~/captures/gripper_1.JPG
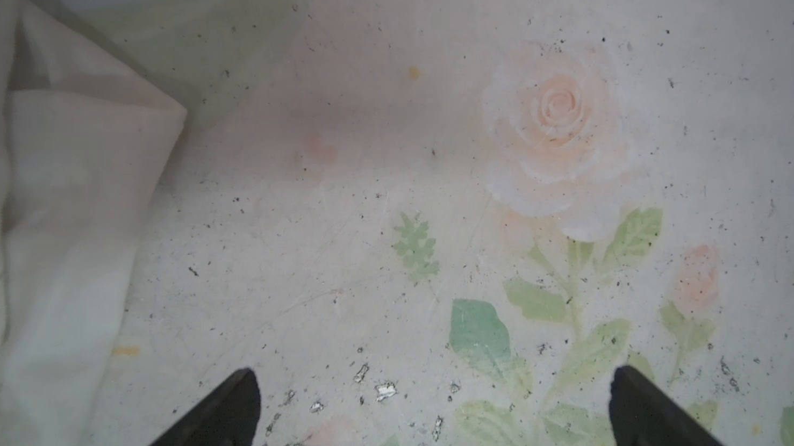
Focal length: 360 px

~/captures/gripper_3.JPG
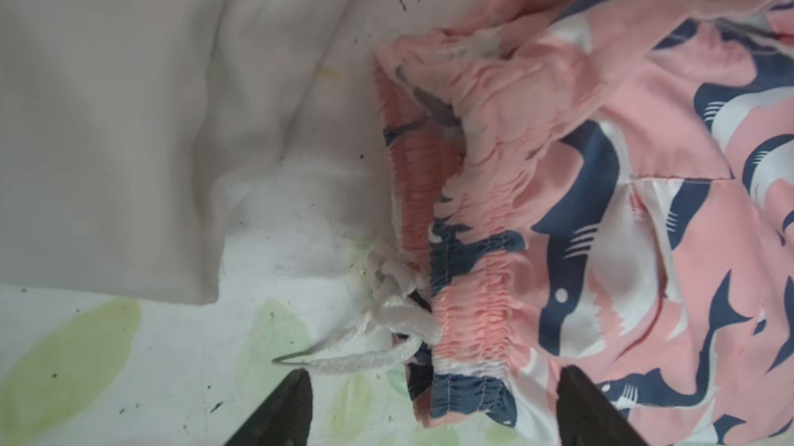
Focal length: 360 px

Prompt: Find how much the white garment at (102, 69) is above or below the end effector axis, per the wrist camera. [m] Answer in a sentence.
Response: The up/down move of the end effector in its own frame that lines it up with the white garment at (102, 69) is 0.072 m up.

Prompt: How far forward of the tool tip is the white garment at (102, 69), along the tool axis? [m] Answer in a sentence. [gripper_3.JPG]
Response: The fingertips would draw level with the white garment at (102, 69) after a forward move of 0.032 m.

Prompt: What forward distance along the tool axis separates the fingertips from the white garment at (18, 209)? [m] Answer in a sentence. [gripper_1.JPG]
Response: Counting only the direction the gripper points, the white garment at (18, 209) is ahead of the jaw tips by 0.061 m.

